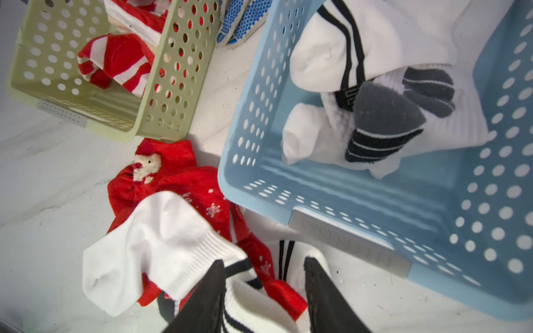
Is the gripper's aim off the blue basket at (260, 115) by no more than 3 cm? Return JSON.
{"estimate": false}
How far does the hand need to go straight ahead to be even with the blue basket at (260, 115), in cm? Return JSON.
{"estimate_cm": 12.2}
